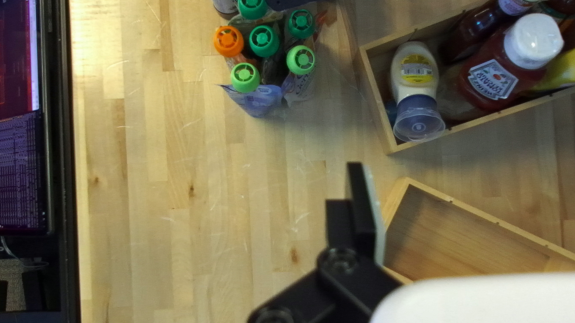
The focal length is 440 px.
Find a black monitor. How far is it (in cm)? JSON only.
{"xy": [5, 21], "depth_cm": 64.8}
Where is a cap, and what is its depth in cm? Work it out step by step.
Location: (532, 40)
Edge pixels: (516, 21), (549, 60)
Size in the image = sqrt((549 - 516)^2 + (60 - 21)^2) = 51 px
Actual size ≈ 5.1 cm
Distance = focal length * actual size / size in the image = 440 * 5.1 / 51 = 44.0 cm
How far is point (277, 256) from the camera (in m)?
0.633
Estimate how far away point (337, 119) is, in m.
0.641
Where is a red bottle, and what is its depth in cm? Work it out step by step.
Location: (501, 71)
Edge pixels: (489, 38), (534, 84)
Size in the image = sqrt((534 - 489)^2 + (84 - 38)^2) = 64 px
Actual size ≈ 7.1 cm
Distance = focal length * actual size / size in the image = 440 * 7.1 / 64 = 48.8 cm
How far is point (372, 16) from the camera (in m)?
0.646
